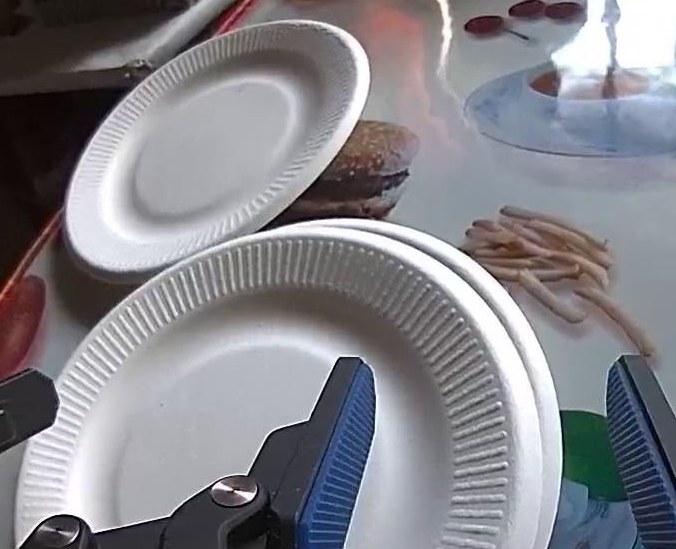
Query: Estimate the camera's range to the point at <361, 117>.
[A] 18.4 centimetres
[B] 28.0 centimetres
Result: B
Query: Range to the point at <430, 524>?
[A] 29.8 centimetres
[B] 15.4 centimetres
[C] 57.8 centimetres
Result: B
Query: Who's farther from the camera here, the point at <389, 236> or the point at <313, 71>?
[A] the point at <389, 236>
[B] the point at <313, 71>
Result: B
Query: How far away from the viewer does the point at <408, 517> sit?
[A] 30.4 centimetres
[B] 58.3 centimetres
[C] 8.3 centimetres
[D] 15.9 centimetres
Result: D
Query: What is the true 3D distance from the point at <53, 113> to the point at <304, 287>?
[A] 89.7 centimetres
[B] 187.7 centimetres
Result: A
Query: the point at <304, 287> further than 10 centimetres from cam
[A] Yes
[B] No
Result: A
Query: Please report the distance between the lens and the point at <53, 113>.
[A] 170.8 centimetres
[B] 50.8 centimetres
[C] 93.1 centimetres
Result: C
